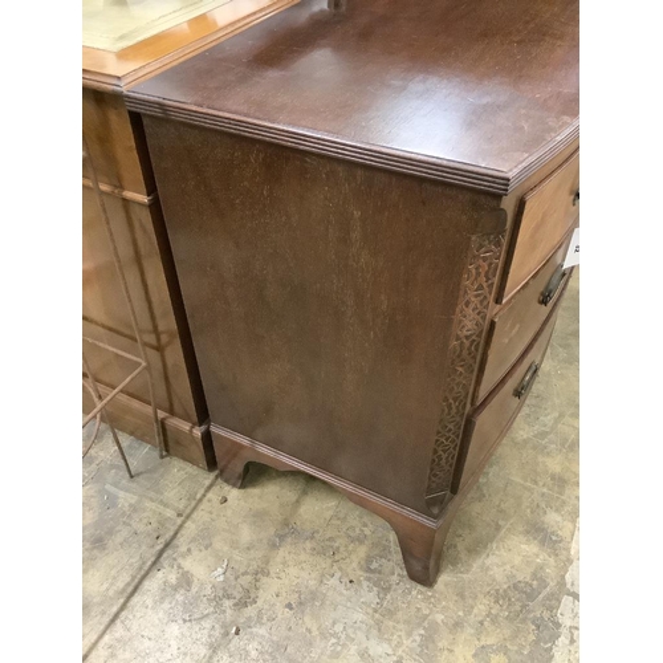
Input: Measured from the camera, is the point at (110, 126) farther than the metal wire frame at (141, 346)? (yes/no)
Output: no
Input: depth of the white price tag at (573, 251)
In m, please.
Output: It's 1.357 m away.
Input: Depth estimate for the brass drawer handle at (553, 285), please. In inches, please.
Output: About 55.1 in from the camera.
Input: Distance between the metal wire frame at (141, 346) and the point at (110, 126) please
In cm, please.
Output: Roughly 38.4 cm.
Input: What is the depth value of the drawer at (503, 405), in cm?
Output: About 145.5 cm.
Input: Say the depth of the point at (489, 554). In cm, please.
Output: Maybe 155.6 cm.
